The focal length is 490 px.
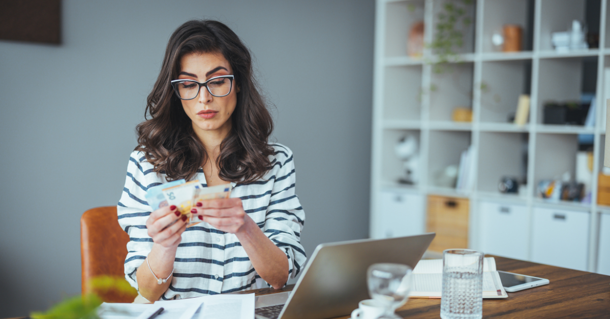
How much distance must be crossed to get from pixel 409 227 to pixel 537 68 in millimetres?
1314

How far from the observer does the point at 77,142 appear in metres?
2.43

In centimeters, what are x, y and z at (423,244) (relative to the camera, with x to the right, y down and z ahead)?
(24, 17, 101)

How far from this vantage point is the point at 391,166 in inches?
143

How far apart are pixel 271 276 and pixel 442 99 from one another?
2.44 m

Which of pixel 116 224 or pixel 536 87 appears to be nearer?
pixel 116 224

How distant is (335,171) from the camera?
3.51m

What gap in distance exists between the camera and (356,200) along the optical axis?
3.67 metres

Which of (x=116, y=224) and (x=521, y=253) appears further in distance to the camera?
(x=521, y=253)

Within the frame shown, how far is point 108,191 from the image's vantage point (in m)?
2.54

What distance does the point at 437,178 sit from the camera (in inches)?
134

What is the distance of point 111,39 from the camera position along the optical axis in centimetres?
250

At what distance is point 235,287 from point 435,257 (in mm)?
2196

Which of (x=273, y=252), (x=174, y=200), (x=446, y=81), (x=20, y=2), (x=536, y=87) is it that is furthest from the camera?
(x=446, y=81)

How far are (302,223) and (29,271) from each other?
4.89 ft

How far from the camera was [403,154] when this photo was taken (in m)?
3.54

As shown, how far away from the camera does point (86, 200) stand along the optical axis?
2475 millimetres

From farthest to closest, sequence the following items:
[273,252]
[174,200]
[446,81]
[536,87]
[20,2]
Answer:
[446,81] → [536,87] → [20,2] → [273,252] → [174,200]

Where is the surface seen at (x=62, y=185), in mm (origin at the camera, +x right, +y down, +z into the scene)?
(-1181, 127, 2396)

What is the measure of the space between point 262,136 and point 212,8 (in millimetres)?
1519

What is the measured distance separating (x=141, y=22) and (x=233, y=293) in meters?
1.92

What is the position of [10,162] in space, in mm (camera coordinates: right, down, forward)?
(-1341, 15, 2246)

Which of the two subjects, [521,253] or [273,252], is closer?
[273,252]
